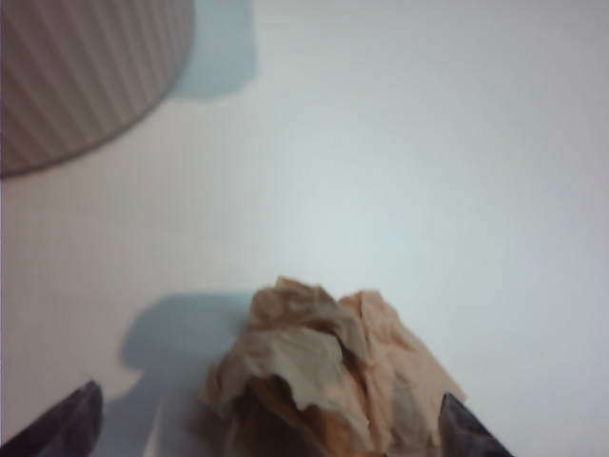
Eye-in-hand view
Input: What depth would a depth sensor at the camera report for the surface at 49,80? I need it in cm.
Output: About 16.1 centimeters.
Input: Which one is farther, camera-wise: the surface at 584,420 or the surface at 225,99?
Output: The surface at 225,99.
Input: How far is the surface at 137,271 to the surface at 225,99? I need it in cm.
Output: About 10.2 centimeters.
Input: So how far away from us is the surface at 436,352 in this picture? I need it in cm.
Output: About 17.4 centimeters.
